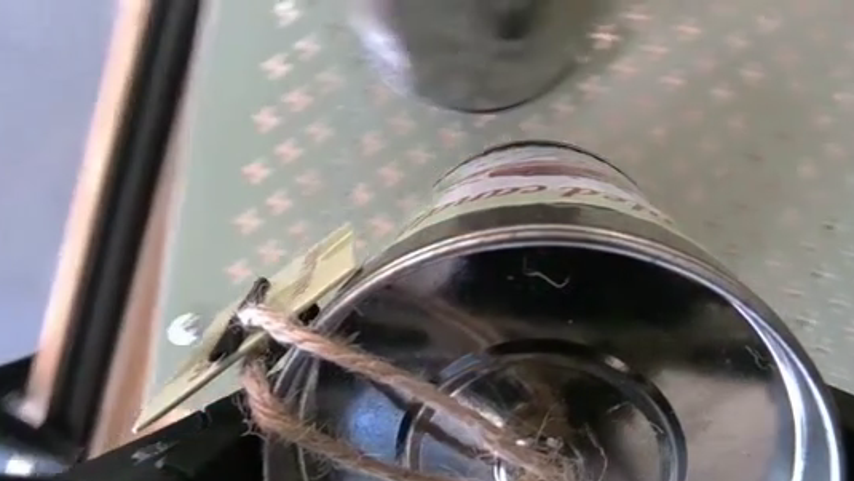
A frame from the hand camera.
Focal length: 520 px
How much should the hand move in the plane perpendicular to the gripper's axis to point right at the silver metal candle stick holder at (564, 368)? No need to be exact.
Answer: In the wrist camera view, aligning the jaws with the silver metal candle stick holder at (564, 368) takes a move of 0.00 m right and 0.02 m up.
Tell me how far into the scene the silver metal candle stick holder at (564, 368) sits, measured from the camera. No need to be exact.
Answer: From where the picture was taken, the silver metal candle stick holder at (564, 368) is about 0.07 m away.
